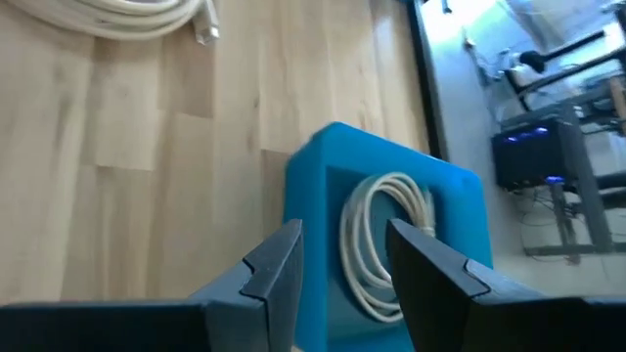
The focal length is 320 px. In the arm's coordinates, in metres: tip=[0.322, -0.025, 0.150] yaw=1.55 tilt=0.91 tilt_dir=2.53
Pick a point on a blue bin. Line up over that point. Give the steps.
Blue bin: at (344, 155)
Going straight down, the gripper lands at: (204, 263)
Gap right in the image ≈ 0.115 m
Gap up in the image ≈ 0.107 m
Image right, in the arm's axes = (cos(yaw), sin(yaw)) = (cos(1.55), sin(1.55)) = (0.021, 1.000)
Image up, in the arm's axes = (-sin(yaw), cos(yaw)) = (-1.000, 0.021)
Move = gap right × image right + gap up × image up = 0.115 × (0.021, 1.000) + 0.107 × (-1.000, 0.021) = (-0.105, 0.117) m
Target = tip + move = (0.322, -0.025) + (-0.105, 0.117) = (0.217, 0.092) m
Distance to move = √((-0.105)² + 0.117²) = 0.157 m
Lined up already (within 0.02 m)? 0.157 ≥ 0.02, so no
